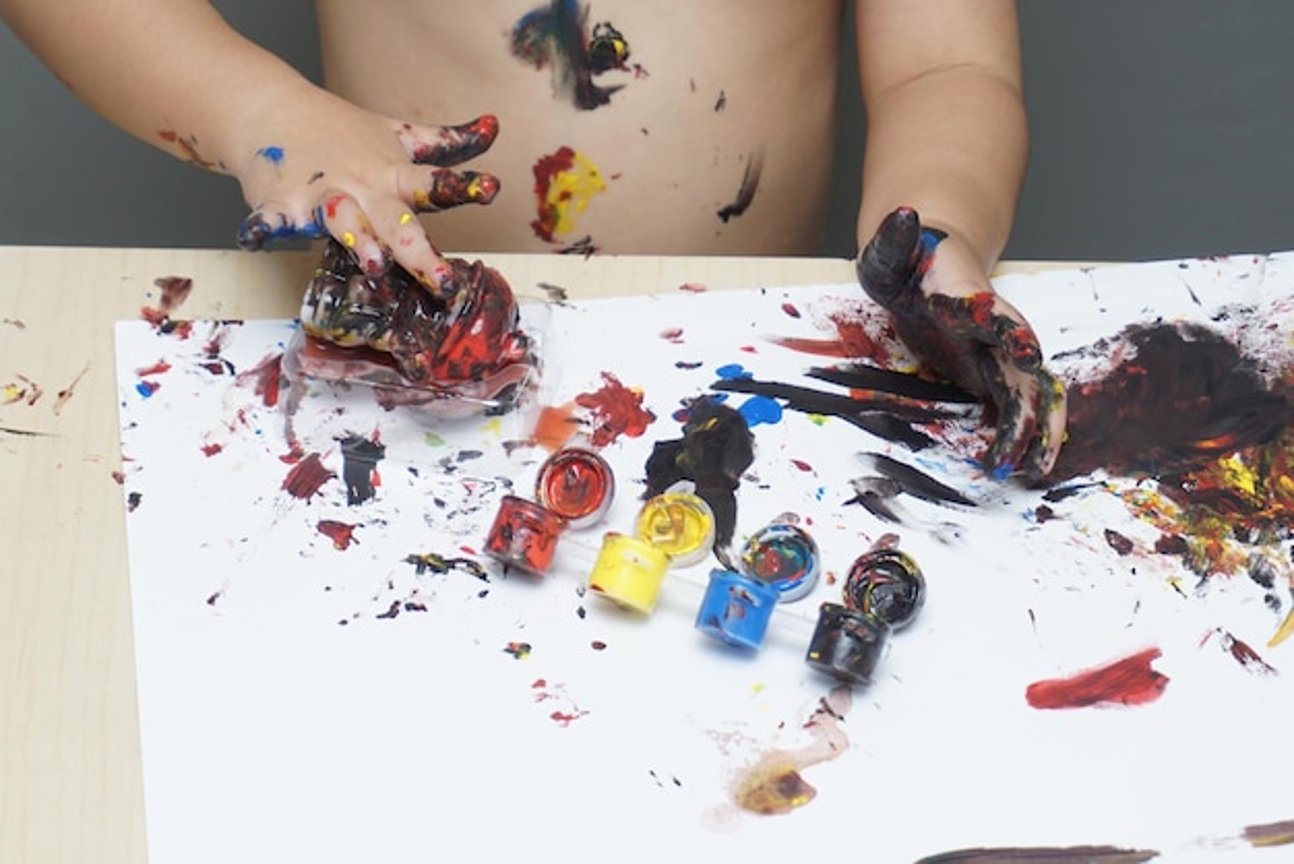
The 3D distance between the yellow paint container at pixel (629, 571) and the red paint container at pixel (524, 534) comes to 4.3 cm.
The yellow paint container at pixel (629, 571) appears at a camera distance of 85.0 cm.
Between the paint container at pixel (736, 608) and point (309, 112), the distance is 29.3 cm.
From where the picture was taken, the red paint container at pixel (524, 534) is about 86.0 cm away.
Point (321, 120) sits 95.6 cm from the camera.
The z-distance from the camera to point (309, 112) is 96.3 cm.
Point (164, 577) lies at a distance from point (532, 414) of about 16.4 cm.
